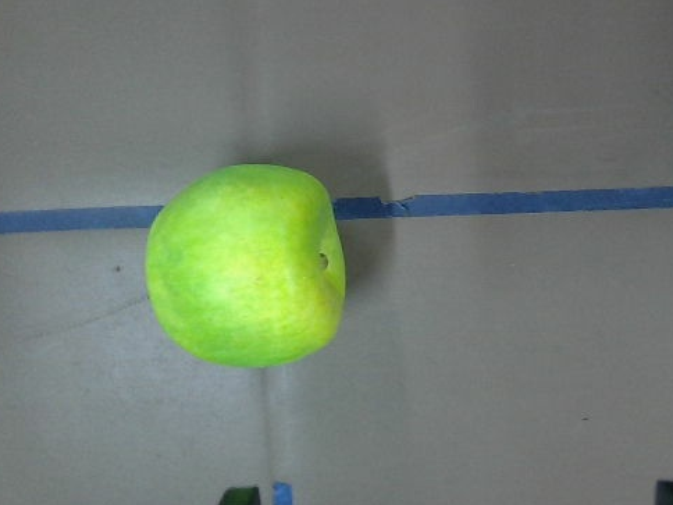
(1) Let's figure out how wide the apple is. Answer in mm. Digits only.
Solution: 78
(2) distance camera the apple
Answer in mm. Digits only.
Solution: 232
